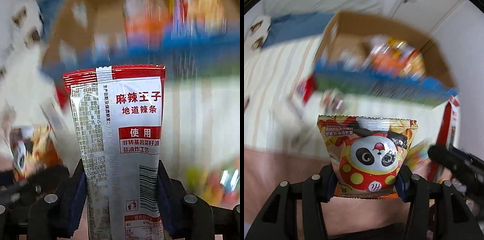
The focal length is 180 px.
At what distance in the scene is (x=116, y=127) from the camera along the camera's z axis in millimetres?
87

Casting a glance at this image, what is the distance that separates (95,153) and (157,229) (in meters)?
0.060

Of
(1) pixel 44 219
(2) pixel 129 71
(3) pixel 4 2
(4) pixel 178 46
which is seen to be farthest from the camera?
(3) pixel 4 2

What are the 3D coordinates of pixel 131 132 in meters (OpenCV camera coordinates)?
(0.005, 0.006, 0.086)

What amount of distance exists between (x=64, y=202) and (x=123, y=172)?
0.114 feet

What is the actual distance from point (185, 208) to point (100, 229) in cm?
6.1

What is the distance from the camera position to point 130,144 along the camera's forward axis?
0.088 metres

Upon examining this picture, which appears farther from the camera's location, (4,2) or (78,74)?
(4,2)

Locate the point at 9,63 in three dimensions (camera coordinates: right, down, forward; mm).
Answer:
(-905, -457, 1231)

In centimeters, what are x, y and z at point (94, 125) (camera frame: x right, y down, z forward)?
(-1.2, 0.3, 8.7)

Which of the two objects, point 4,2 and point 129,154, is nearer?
point 129,154

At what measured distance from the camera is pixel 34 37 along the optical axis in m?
1.211

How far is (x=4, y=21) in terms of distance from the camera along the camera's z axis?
1240mm

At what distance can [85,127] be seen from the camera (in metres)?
0.088

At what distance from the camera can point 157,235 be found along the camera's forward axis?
0.093 meters

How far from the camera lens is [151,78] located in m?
0.081

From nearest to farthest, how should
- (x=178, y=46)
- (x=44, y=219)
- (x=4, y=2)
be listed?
(x=44, y=219) → (x=178, y=46) → (x=4, y=2)

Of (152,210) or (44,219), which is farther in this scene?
(152,210)

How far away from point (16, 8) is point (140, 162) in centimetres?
199.0

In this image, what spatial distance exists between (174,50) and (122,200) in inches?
7.95

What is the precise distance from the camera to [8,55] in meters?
1.276

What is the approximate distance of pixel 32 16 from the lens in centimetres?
126.4

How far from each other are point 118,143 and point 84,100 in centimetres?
2.7
